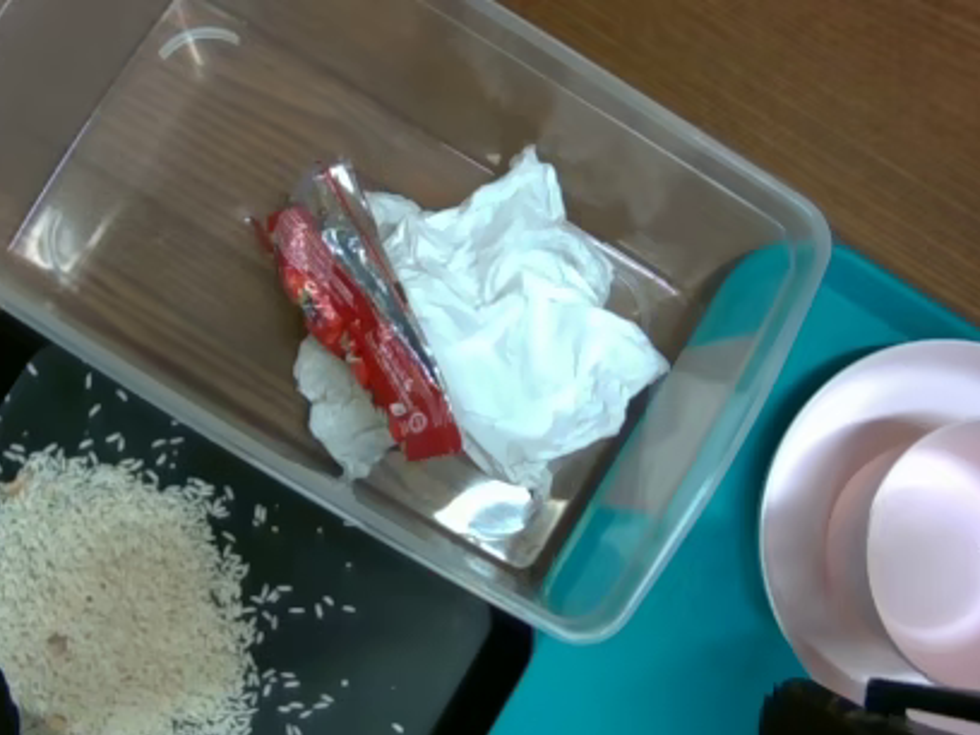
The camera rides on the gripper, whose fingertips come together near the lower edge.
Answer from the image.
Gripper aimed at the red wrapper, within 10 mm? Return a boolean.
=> false
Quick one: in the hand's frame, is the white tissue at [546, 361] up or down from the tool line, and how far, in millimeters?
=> 52 mm down
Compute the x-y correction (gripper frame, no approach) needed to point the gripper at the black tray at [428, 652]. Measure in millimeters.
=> 17 mm right, 178 mm down
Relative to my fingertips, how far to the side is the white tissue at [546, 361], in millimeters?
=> 68 mm right
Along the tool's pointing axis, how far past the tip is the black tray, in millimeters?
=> 210 mm
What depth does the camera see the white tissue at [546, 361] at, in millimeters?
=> 348 mm
